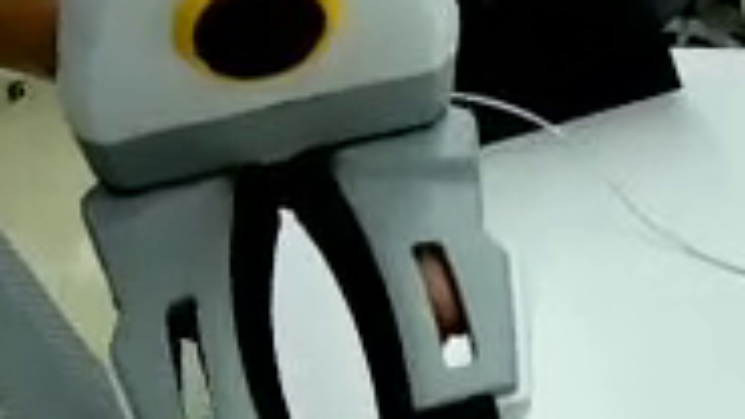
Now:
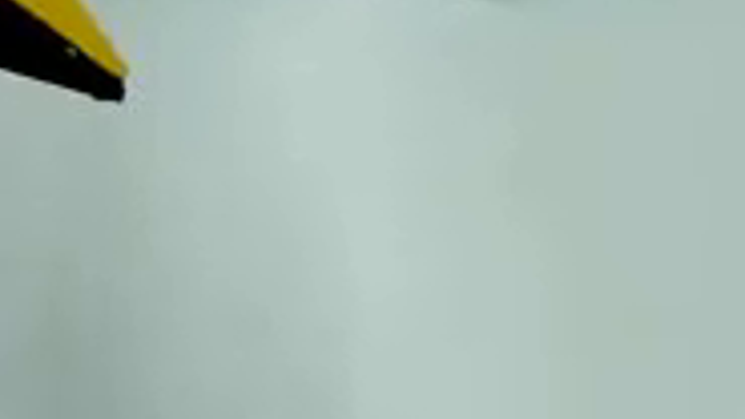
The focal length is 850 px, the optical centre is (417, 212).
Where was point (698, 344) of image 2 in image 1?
out of view
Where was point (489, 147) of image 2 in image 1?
out of view
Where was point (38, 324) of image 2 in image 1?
out of view
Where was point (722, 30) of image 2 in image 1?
out of view
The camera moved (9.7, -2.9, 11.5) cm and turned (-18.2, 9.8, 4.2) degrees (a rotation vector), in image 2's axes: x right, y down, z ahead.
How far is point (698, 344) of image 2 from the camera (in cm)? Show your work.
In image 1: out of view, so can't triangulate
Estimated depth ~ 25.9 cm
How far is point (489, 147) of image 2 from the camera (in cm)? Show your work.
In image 1: out of view, so can't triangulate
Estimated depth ~ 31.3 cm
